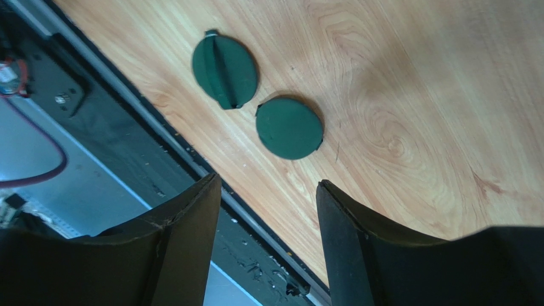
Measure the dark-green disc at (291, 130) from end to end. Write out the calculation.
Real span ≈ 5.1 cm
Endpoints: (274, 98), (304, 156)
Span in the image = √((304 − 274)² + (156 − 98)²) = 65 px
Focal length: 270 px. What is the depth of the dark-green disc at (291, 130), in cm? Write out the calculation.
Depth = focal length × real span / span in the image = 270 × 5.1 / 65 = 21.2 cm
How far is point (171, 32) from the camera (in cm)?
19.9
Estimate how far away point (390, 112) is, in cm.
17.5
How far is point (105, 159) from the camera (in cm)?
34.2
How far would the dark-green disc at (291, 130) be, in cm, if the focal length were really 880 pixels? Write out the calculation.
Depth = focal length × real span / span in the image = 880 × 5.1 / 65 = 69.0 cm
